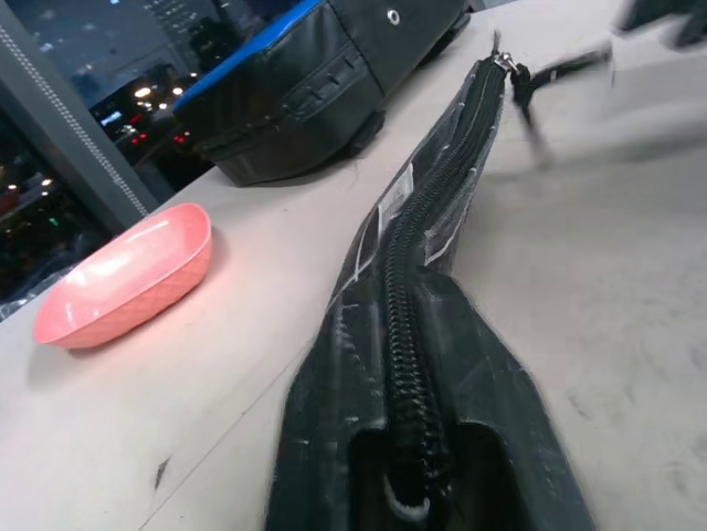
What's the depth of the spot at column 388, row 261 in this frame? Use a full sentence.
Answer: Relative to the camera, the spot at column 388, row 261 sits at a depth of 8.9 centimetres.
Tell me which of the spot at column 328, row 178 and the spot at column 302, row 44 is more distant from the lens. Use a full sentence.
Answer: Of the spot at column 328, row 178 and the spot at column 302, row 44, the one with the larger depth is the spot at column 328, row 178.
Find out if the spot at column 640, row 242 is farther than 29 centimetres from the camera
Answer: no
